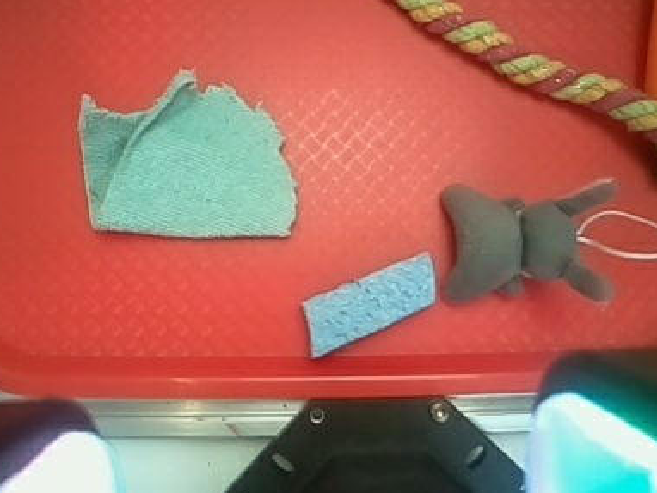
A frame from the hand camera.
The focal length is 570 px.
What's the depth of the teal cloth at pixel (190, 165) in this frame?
0.280 meters.

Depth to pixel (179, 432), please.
0.289 meters.

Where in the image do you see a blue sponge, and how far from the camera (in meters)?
(372, 306), 0.273 meters

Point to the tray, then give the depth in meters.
(0, 315), 0.290 meters

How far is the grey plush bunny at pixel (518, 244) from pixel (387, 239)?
0.065 meters.

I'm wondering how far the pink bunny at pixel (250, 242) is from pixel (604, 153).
No pink bunny in view.

